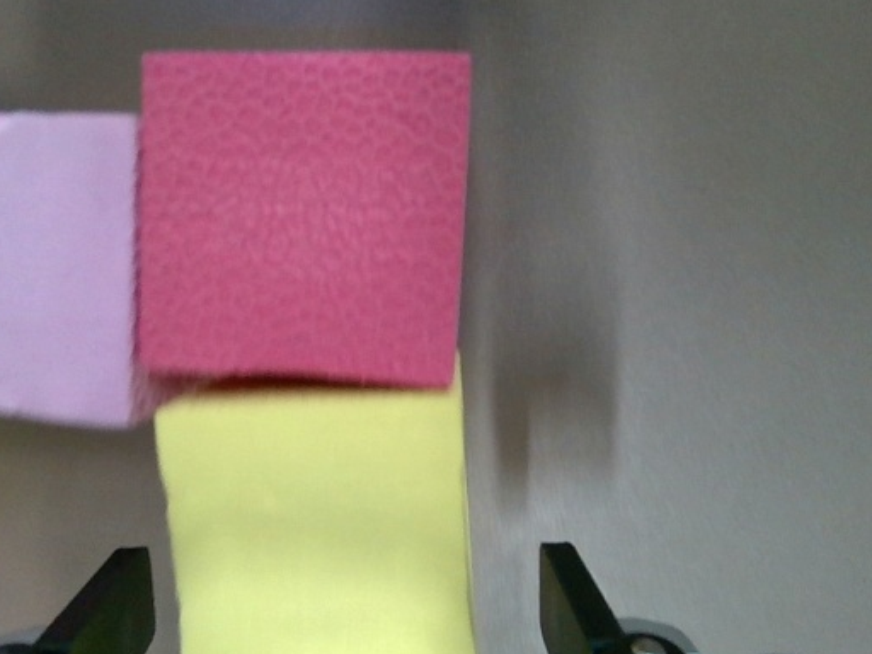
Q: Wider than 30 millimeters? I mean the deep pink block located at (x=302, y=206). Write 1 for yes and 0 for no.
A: 1
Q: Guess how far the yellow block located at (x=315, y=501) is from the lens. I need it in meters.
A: The depth is 0.121 meters.
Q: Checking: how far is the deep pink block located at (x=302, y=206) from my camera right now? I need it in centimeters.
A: 11.3 centimeters from the camera.
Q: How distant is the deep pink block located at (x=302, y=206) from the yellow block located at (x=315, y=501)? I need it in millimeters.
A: About 53 millimeters.
